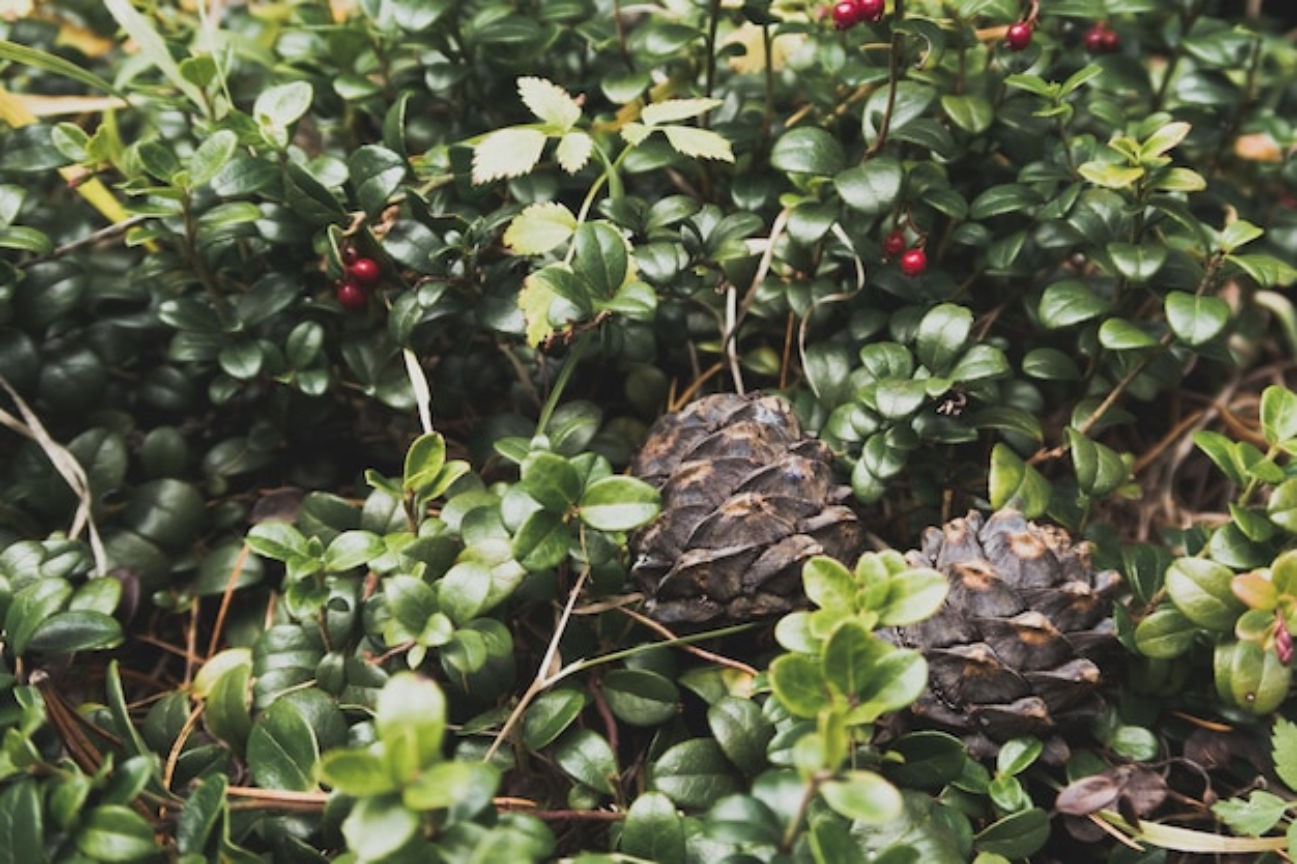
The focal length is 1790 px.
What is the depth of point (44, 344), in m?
0.531
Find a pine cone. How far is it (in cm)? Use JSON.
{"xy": [1012, 632], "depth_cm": 45.3}
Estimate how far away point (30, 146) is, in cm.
52.6
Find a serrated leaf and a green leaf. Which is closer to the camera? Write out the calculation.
Serrated leaf: pixel (676, 110), depth: about 49.6 cm
Green leaf: pixel (411, 724), depth: about 37.2 cm
Compare the depths: 37.2 < 49.6
Closer to the camera: green leaf
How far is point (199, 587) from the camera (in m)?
0.513
